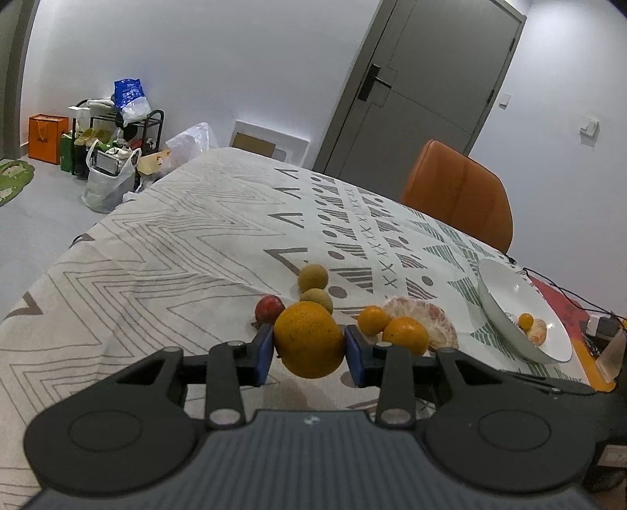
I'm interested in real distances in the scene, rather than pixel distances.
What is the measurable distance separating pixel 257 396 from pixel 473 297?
0.33 m

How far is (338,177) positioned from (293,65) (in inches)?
28.91

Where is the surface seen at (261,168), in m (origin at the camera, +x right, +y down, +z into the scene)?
(-0.081, -0.155, 0.458)

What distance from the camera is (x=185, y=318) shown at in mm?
181

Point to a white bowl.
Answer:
(498, 297)

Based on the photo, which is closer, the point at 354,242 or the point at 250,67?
the point at 354,242

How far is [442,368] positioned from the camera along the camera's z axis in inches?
3.25

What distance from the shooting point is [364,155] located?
1.65 meters

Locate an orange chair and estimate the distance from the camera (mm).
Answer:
(458, 193), 822 mm

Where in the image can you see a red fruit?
(269,309)

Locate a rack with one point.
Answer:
(159, 117)

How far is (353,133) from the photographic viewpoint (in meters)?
1.58

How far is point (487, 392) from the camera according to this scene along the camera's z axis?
0.06 metres

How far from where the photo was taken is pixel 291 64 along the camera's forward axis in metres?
1.34

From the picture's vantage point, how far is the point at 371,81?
4.578ft

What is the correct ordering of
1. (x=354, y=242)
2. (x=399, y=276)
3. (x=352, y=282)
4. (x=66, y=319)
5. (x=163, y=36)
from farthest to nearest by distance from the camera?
(x=163, y=36), (x=354, y=242), (x=399, y=276), (x=352, y=282), (x=66, y=319)

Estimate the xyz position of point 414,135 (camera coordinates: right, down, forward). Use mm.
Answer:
(627, -765, 1566)

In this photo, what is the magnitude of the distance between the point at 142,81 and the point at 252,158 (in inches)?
62.23

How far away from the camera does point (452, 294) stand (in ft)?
1.10

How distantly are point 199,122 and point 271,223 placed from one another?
1.57 metres

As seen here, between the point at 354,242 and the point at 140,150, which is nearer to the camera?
the point at 354,242
